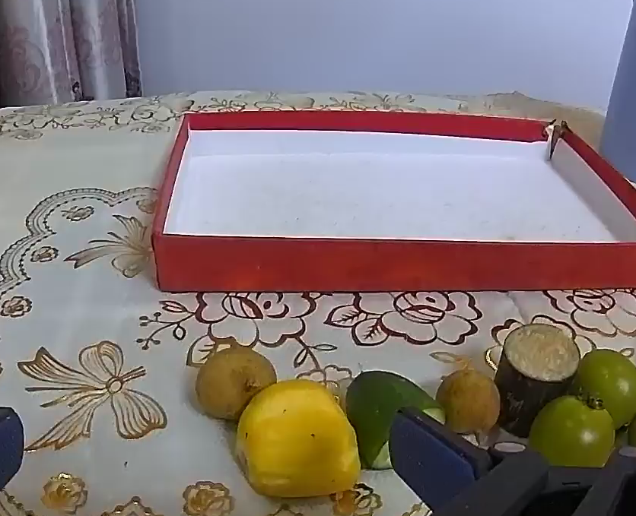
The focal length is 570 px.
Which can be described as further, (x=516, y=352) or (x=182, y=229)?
(x=182, y=229)

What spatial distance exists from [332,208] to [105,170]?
0.18m

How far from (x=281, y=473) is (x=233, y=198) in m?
0.22

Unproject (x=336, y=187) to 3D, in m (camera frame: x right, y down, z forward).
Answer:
(0.013, -0.048, 0.391)

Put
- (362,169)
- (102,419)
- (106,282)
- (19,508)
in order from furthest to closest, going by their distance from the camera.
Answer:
(362,169) → (106,282) → (102,419) → (19,508)

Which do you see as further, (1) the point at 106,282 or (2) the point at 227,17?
(2) the point at 227,17

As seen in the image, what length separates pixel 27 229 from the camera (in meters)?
0.34

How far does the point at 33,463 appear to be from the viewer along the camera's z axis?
0.18 m

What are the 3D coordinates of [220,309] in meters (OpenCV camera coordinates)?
(-0.048, 0.025, 0.276)

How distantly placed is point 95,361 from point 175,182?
14.2cm

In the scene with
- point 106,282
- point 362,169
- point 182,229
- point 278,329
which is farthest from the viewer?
point 362,169

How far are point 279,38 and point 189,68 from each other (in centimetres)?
22.9

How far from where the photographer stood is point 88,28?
96.5cm

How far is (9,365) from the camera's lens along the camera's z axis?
22.8cm

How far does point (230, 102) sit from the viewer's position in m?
0.55

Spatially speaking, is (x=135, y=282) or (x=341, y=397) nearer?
(x=341, y=397)

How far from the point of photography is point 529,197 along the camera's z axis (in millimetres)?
403

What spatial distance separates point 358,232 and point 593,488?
0.27m

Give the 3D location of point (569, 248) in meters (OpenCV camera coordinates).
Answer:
(0.138, -0.006, 0.289)

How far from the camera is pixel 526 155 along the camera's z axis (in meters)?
0.46

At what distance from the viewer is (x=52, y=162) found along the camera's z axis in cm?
41.6

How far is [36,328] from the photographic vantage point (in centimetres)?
25.2
